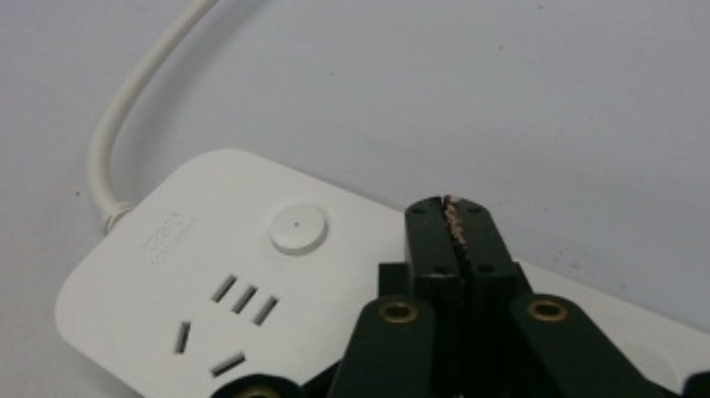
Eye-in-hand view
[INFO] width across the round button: 1.4 cm.
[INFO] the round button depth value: 11.8 cm.
